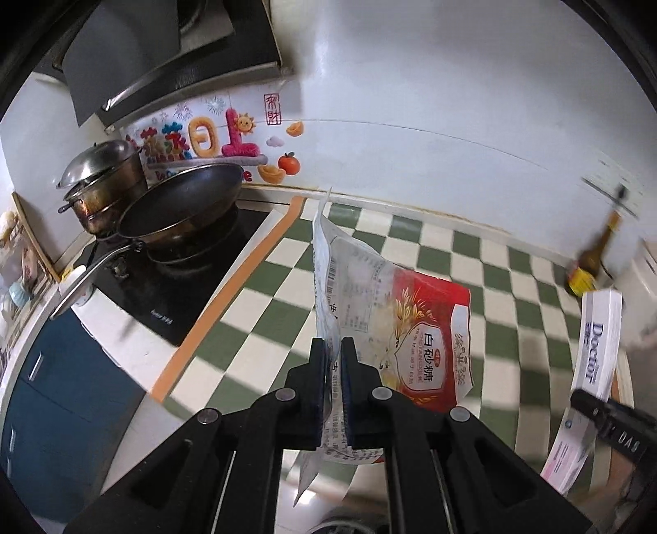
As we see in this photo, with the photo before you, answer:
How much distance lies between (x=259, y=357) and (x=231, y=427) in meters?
0.310

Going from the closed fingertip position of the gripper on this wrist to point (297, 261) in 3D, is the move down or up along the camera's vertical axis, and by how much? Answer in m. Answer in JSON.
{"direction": "up", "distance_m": 0.069}

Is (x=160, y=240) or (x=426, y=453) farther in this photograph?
(x=160, y=240)

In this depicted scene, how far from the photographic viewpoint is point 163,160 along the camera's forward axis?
681 mm

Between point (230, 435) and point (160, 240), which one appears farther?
point (160, 240)

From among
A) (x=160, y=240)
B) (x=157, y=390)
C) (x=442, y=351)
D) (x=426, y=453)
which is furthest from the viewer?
(x=160, y=240)

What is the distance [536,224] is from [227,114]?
820 mm

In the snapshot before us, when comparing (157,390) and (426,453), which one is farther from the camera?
(157,390)

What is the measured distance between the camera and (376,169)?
0.521 m

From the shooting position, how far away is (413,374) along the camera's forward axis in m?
0.155

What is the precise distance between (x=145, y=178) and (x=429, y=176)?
2.676ft

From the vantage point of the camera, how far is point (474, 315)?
1.289 feet

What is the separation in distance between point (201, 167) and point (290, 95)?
29.2 cm

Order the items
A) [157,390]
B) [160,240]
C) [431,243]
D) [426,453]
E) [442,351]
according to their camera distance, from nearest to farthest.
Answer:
[426,453] → [442,351] → [157,390] → [160,240] → [431,243]

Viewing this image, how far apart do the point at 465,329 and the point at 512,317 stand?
33.3cm

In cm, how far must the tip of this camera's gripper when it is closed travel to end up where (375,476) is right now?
24.1

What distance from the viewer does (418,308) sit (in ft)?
0.546

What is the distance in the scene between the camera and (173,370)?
0.333m

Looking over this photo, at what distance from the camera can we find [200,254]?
1.486ft

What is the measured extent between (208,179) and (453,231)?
0.608m

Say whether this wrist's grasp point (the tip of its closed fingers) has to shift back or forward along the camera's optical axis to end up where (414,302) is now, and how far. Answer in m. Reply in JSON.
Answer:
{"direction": "forward", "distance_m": 0.037}

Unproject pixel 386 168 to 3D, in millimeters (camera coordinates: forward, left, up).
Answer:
(511, -126, 244)

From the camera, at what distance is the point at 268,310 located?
1.373 feet

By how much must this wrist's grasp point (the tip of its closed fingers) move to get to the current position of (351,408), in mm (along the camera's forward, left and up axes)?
(-55, -7, -8)

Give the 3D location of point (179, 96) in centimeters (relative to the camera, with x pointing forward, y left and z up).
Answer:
(41.1, 37.0, 44.7)

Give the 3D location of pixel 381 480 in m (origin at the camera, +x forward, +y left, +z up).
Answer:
(0.231, -0.064, -0.250)

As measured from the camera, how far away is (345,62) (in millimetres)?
357
